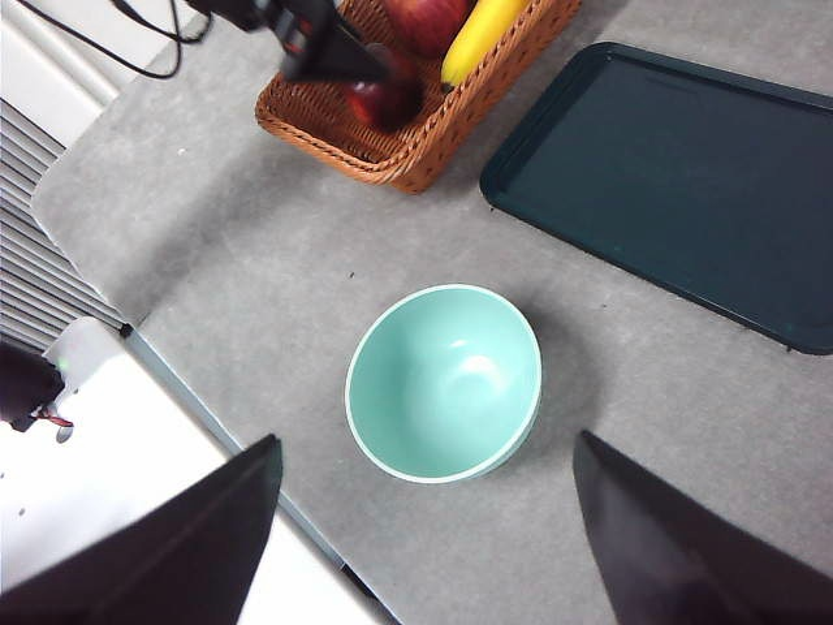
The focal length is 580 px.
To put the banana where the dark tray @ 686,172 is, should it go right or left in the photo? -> Right.
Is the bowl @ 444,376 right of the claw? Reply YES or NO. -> YES.
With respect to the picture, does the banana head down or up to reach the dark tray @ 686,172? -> Down.
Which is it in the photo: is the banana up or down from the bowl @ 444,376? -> Up.
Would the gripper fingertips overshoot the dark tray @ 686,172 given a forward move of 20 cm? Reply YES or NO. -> NO.
